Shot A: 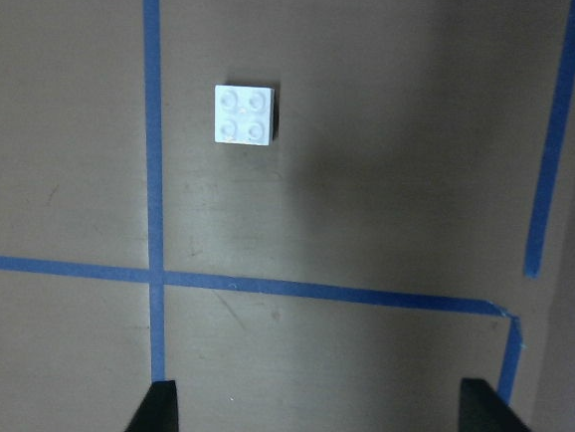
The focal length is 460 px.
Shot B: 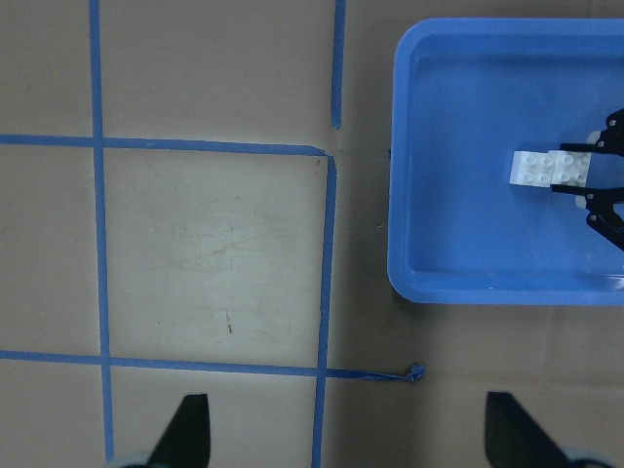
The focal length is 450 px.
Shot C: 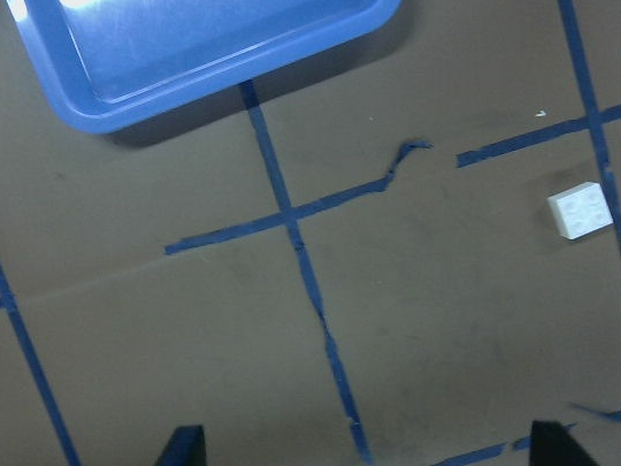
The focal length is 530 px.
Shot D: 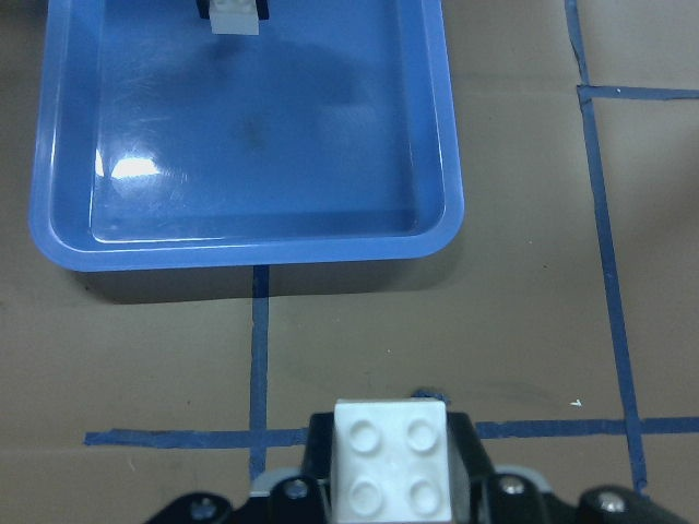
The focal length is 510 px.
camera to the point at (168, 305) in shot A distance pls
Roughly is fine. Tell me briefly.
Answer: The camera is 13 inches from the point at (168, 305) in shot A.
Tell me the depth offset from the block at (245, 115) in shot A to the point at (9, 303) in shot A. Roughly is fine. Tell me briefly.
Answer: The point at (9, 303) in shot A is farther by 3 inches.
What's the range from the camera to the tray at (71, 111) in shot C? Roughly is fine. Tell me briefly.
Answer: Roughly 15 inches from the viewpoint.
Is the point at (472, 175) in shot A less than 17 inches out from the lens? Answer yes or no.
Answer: Yes
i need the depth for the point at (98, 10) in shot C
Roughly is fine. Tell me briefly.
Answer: I'd say 16 inches.
